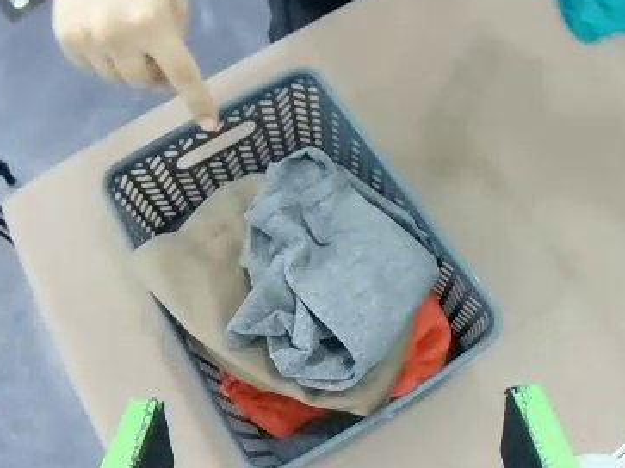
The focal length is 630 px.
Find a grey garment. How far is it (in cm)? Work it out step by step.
Pixel: (340, 265)
Edges: (246, 232), (409, 325)
Span in the image = √((409 - 246)² + (325 - 232)²) = 188 px
Actual span ≈ 14.1 cm
Distance = focal length · actual span / span in the image = 630 · 14.1 / 188 = 47.2 cm
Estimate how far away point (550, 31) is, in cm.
71.8
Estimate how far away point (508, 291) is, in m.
0.572
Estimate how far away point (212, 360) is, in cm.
49.3
